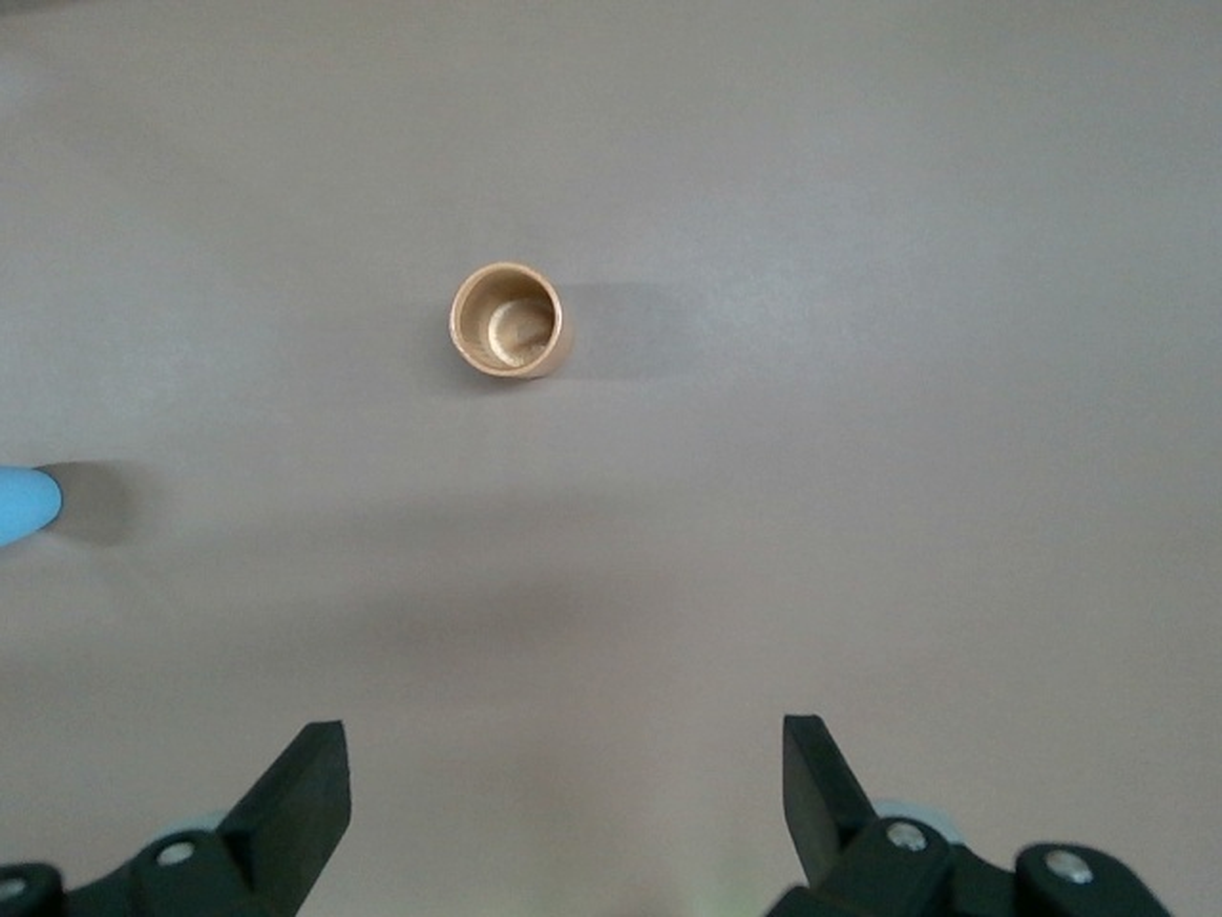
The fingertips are 50.6 centimetres off the table.
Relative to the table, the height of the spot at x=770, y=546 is 0.0 centimetres.
